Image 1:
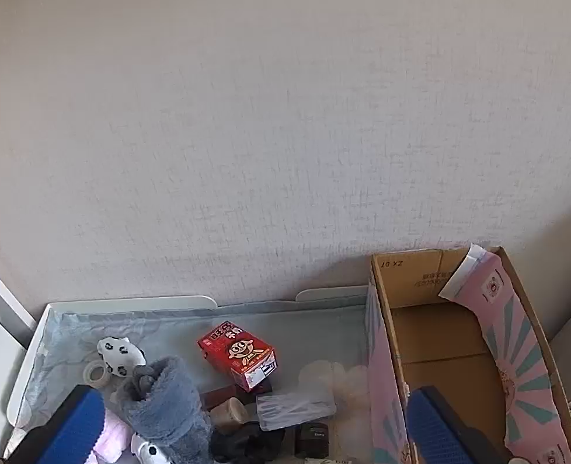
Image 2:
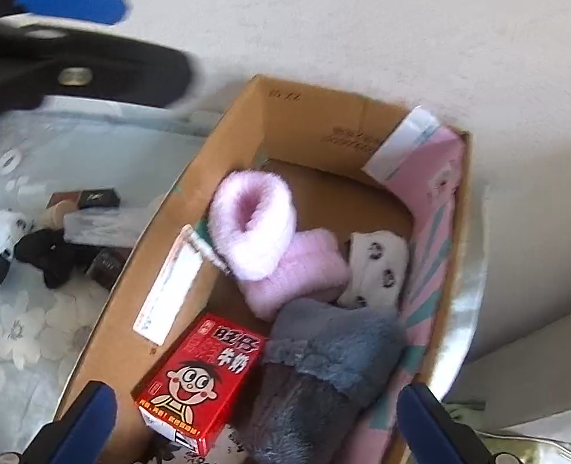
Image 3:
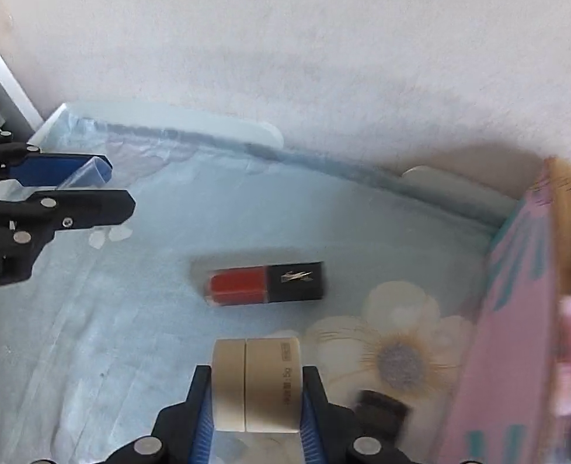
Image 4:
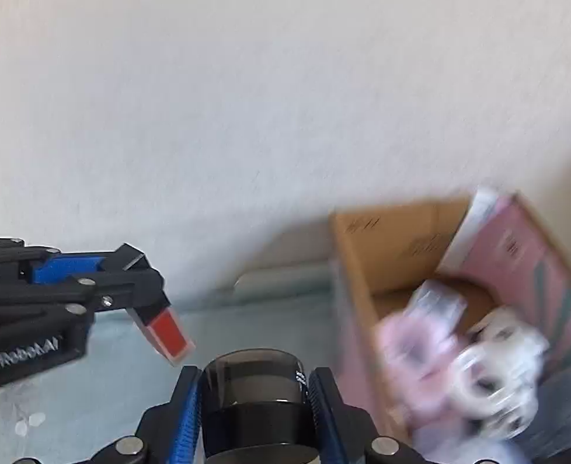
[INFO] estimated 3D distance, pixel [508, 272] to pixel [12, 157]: 419 millimetres
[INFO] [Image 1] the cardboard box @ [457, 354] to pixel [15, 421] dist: 555 millimetres
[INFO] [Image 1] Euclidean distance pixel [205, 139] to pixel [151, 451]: 299 millimetres
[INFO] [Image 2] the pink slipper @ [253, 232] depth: 218 millimetres
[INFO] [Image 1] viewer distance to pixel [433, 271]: 389 millimetres
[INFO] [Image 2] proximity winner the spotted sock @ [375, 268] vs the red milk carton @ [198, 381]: the red milk carton
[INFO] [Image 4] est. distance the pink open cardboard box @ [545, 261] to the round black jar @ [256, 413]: 246 millimetres
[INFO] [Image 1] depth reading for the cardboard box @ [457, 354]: 371 millimetres
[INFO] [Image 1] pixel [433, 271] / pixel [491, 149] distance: 157 millimetres
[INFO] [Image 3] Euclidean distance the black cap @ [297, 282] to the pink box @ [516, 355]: 140 millimetres
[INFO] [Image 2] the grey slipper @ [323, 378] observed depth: 174 millimetres
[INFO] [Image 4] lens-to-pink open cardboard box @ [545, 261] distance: 220 millimetres
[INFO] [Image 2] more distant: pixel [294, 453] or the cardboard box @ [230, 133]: the cardboard box @ [230, 133]
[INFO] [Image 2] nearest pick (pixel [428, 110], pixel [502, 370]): pixel [428, 110]
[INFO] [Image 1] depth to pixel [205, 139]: 302 millimetres
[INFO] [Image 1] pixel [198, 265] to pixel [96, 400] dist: 313 millimetres
